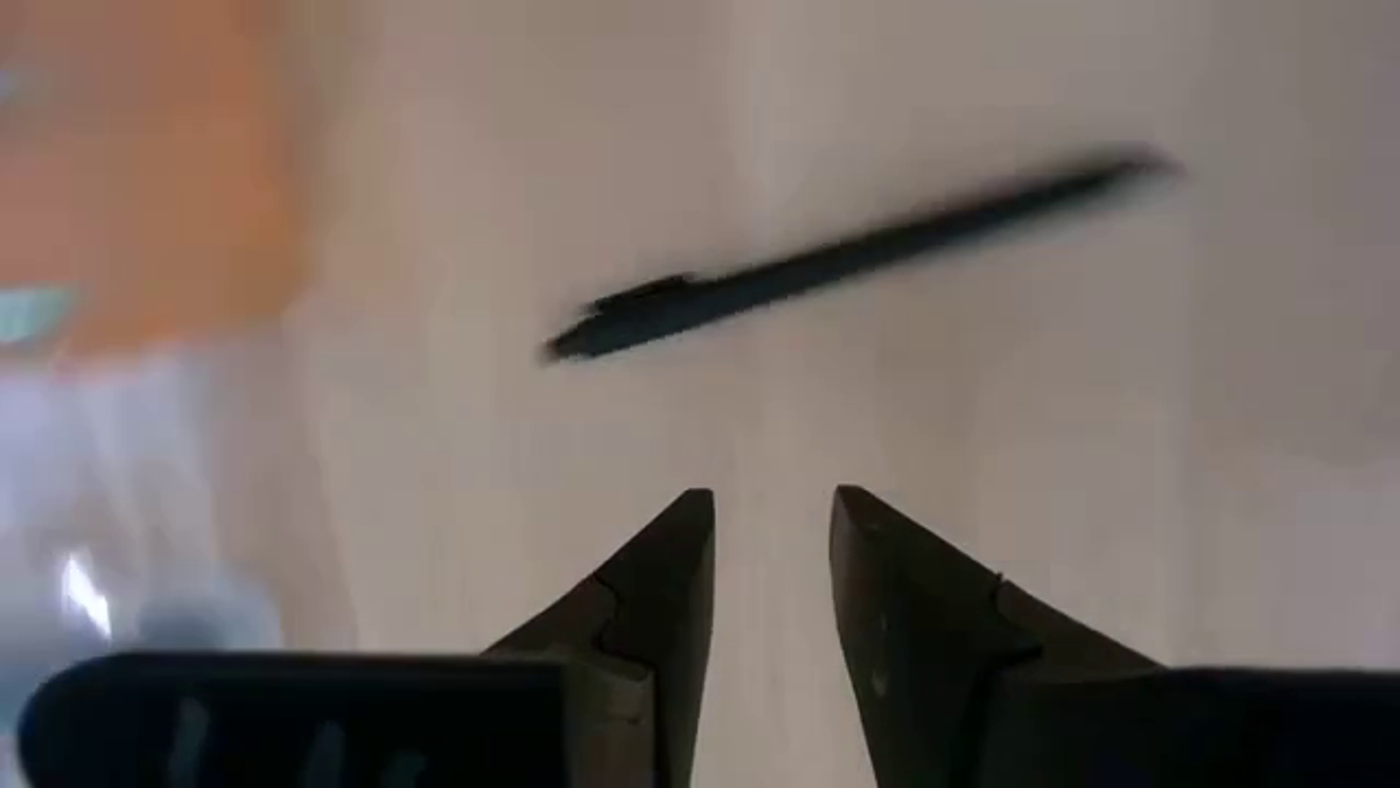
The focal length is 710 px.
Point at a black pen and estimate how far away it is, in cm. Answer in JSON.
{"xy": [683, 303], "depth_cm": 17.7}
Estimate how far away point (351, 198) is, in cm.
20.1
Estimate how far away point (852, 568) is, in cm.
9.1
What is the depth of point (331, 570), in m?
0.231
